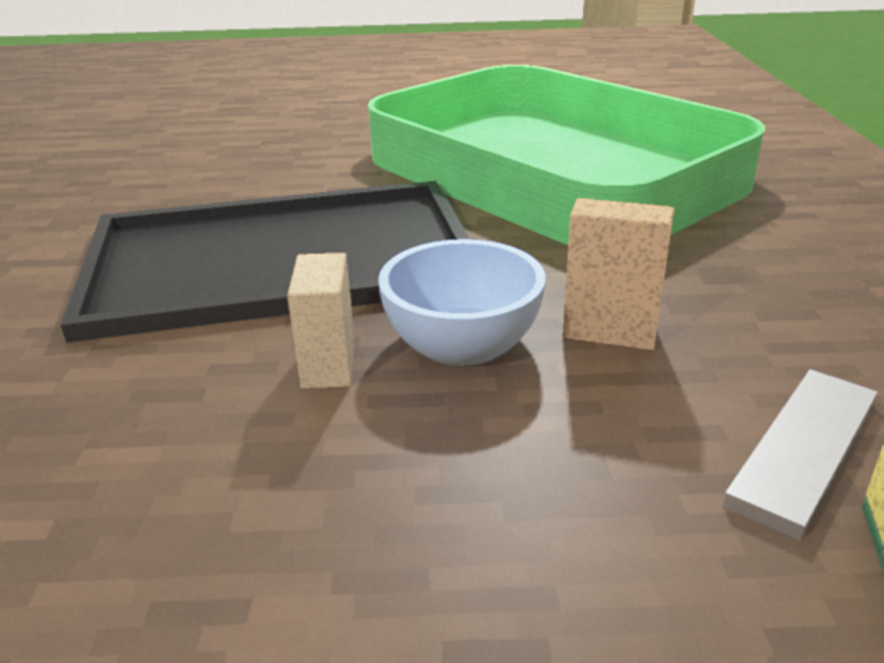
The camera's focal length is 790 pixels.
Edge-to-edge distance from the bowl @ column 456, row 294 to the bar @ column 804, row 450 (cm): 11.3
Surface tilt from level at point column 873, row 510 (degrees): 89
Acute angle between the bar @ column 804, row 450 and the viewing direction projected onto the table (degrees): 39
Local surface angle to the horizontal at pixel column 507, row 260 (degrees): 85
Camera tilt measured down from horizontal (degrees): 32
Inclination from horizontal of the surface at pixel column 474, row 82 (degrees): 90
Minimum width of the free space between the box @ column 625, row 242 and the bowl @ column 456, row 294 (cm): 1.1
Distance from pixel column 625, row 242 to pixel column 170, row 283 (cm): 26.0
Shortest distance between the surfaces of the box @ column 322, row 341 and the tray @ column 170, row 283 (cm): 3.3
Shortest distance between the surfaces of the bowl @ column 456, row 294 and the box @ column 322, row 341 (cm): 1.5
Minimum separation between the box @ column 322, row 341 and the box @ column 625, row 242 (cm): 10.6
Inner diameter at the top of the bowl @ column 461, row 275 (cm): 7.2
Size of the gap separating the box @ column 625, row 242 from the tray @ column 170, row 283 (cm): 5.3
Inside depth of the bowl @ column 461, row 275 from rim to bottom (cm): 3.2
